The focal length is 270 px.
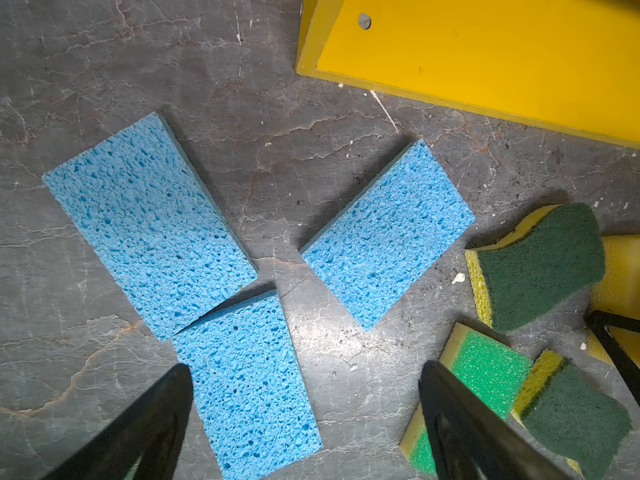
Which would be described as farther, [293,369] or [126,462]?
[293,369]

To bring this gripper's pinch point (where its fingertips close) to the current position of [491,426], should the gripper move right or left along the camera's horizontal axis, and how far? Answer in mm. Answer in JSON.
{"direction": "right", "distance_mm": 46}

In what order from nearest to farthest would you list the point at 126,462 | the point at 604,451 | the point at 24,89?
1. the point at 126,462
2. the point at 24,89
3. the point at 604,451

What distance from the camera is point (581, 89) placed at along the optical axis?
0.23m

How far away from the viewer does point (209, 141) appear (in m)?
0.18

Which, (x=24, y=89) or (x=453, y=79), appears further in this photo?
(x=453, y=79)

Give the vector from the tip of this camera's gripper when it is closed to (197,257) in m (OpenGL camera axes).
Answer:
(-0.077, 0.037, -0.077)

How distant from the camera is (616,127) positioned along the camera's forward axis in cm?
24.7

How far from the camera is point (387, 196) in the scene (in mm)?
198

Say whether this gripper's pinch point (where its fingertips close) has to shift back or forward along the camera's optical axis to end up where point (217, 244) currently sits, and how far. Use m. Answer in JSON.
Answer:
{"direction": "forward", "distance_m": 0.079}

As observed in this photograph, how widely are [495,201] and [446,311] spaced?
0.10 m

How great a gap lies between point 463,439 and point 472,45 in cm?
24.1

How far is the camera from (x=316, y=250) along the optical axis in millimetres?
191

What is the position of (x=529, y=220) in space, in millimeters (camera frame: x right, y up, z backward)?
(179, 17, -240)

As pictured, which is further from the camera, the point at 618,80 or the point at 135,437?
the point at 618,80

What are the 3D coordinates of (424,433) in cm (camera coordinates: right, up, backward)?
(8.5, -14.8, -23.1)

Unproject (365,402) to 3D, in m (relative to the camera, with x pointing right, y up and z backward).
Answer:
(0.038, -0.127, -0.233)

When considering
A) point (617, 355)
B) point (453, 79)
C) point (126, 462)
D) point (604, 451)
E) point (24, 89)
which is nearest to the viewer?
point (126, 462)

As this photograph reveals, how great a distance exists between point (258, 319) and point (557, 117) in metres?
0.29

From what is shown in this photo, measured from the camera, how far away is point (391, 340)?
231 mm

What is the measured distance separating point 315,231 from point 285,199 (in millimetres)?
32

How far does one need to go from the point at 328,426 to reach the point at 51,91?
0.30 m

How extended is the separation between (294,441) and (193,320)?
0.381ft

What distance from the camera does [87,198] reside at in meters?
0.16

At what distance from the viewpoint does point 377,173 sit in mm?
211

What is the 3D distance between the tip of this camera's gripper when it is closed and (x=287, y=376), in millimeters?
113

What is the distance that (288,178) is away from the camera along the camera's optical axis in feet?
0.64
